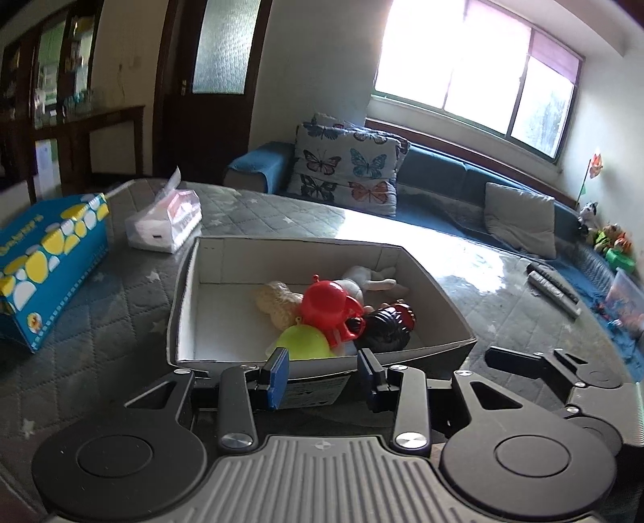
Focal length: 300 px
Prompt: How distant is the butterfly cushion at (x=346, y=169) from the tissue pack at (x=165, y=223)? Tell me briefly.
Response: Just about 1360 mm.

Prompt: please estimate depth for the butterfly cushion at (x=346, y=169)
Tell me briefly.
Response: Its depth is about 1576 mm.

Prompt: What distance separates the white plush at (x=368, y=280) from the camera? Tell me briefly.
Response: It's roughly 371 mm from the lens.

Prompt: Does the beige toy at (x=278, y=302) lie beyond 700 mm of the camera? Return a boolean.
Response: False

Prompt: Is point (x=227, y=173) or the open cardboard box at (x=282, y=246) the nearer one? Tell me briefly.
Response: The nearer one is the open cardboard box at (x=282, y=246).

